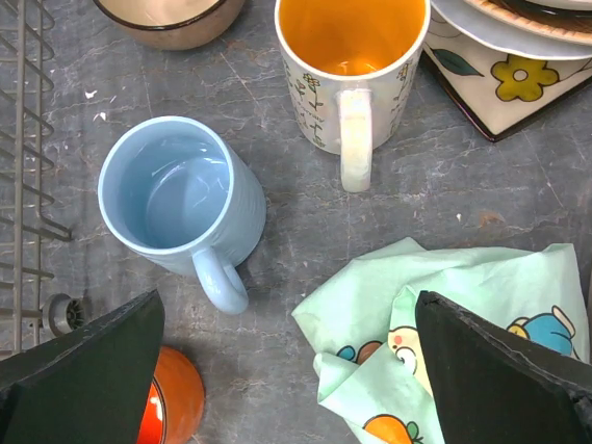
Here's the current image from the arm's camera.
(1) Relative to the orange mug at pixel (174,405), is steering to the right a move toward or away from it?
Solution: Away from.
(2) If the centre marker had to be moved to sit on the light-blue mug at pixel (183,207), should the marker go right or left?
Solution: Left.
(3) If the orange mug at pixel (174,405) were nudged away from the picture's centre line, which way would it travel, right or left?
Solution: Left.
(4) If the light-blue mug at pixel (183,207) were slid straight up to the top edge of the photo, would it still be in the left half?
Solution: Yes.
